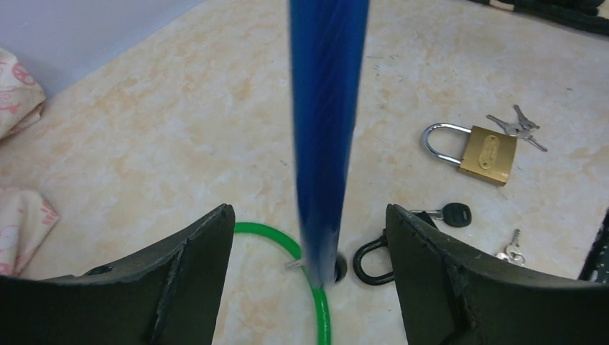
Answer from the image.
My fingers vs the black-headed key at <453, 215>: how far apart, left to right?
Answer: Right 15.1 cm.
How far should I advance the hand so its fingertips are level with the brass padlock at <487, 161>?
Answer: Roughly 14.9 cm.
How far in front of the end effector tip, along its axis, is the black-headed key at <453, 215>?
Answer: Roughly 9.4 cm.
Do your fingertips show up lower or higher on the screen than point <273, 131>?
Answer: Lower.
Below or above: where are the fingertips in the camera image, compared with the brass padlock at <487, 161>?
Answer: Below.
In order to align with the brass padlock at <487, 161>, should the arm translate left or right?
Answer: Right.
